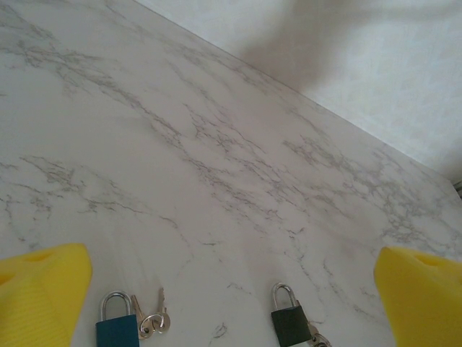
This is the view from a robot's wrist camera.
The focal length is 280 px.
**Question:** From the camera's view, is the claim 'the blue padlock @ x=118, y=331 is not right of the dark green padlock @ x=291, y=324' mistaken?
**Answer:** no

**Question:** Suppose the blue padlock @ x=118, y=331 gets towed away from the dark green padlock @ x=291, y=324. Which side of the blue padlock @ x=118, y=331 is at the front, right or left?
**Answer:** left

